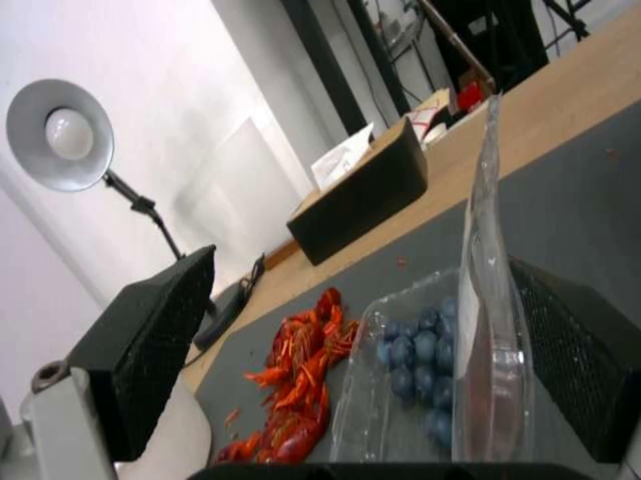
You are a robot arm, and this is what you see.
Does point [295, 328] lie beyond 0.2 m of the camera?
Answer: yes
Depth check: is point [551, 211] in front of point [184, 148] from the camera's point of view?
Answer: yes
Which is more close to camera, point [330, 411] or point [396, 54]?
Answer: point [330, 411]
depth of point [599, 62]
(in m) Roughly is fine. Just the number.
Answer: 0.40
